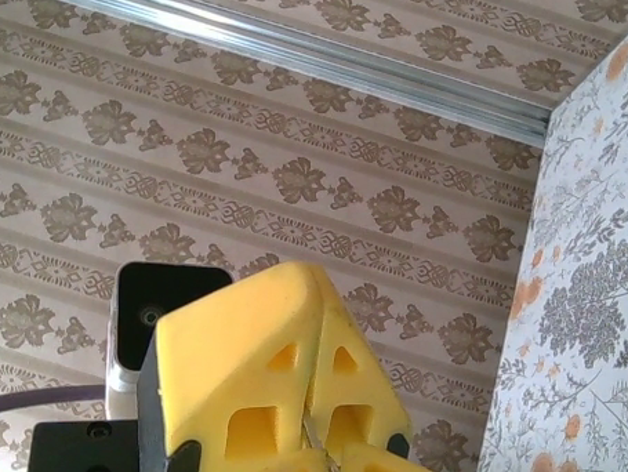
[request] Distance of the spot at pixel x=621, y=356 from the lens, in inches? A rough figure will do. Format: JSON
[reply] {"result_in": 15}
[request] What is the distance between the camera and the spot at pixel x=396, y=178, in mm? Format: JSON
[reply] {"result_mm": 749}
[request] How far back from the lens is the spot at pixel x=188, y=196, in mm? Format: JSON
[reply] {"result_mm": 728}
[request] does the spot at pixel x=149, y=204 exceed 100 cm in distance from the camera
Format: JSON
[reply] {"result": false}
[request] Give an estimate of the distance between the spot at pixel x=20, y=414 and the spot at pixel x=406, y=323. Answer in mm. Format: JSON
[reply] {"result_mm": 489}
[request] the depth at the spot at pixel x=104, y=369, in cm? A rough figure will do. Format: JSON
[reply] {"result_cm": 66}
